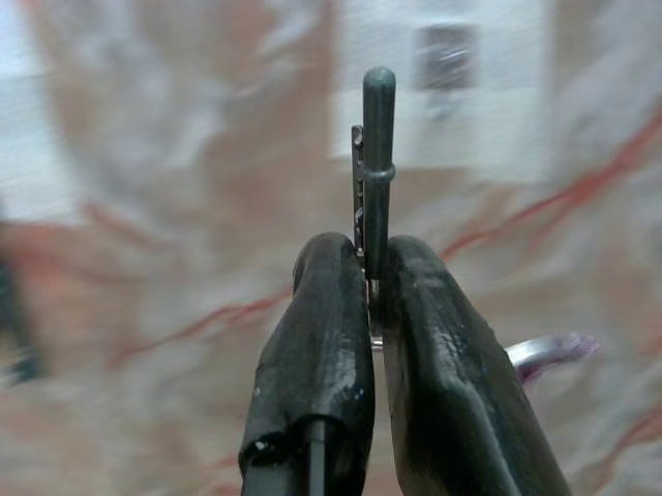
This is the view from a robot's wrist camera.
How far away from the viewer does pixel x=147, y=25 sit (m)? 0.162 metres
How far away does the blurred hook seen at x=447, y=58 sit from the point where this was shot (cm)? 18.1 centimetres
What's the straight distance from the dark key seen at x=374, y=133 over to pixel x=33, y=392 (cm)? 23.1 centimetres
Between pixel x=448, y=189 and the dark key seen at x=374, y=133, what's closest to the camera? the dark key seen at x=374, y=133
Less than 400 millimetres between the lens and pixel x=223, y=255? yep
